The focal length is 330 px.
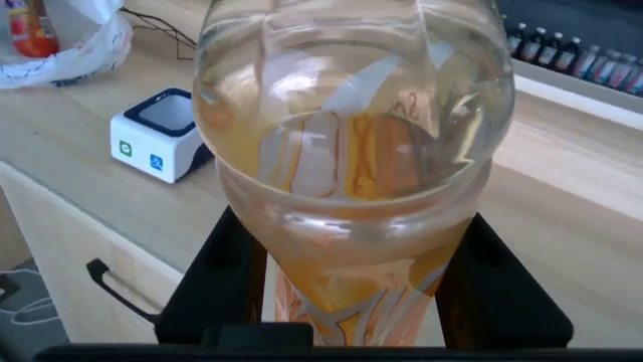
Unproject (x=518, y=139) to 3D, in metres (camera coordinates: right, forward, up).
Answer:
(0.344, 0.568, 0.068)

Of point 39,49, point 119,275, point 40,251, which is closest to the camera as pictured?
point 119,275

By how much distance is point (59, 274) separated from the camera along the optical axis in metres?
0.491

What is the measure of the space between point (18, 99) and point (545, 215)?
0.814 m

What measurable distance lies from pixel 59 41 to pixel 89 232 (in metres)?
0.482

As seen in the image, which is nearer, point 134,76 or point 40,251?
point 40,251

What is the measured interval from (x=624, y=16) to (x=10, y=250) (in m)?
2.646

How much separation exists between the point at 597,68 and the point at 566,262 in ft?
4.748

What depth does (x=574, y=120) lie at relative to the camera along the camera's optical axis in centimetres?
51.6

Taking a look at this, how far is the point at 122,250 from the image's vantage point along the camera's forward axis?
33.0 cm

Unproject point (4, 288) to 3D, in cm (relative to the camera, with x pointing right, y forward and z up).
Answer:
(-118.9, 121.7, -41.3)

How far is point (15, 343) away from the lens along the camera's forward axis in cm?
110.0

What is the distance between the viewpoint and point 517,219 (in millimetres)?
481

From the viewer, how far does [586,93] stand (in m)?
0.460

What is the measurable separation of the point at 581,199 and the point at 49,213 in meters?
0.786

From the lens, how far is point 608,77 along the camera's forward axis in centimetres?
141.4

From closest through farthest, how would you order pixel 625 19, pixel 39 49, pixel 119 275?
pixel 119 275
pixel 39 49
pixel 625 19

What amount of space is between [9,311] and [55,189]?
124.3 centimetres

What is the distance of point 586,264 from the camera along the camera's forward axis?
17.12 inches

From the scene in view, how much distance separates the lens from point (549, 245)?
0.451 m

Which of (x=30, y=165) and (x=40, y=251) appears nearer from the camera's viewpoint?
(x=30, y=165)

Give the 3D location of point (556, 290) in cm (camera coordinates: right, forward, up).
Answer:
(28.2, 39.0, -13.5)

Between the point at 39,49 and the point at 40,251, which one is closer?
the point at 40,251
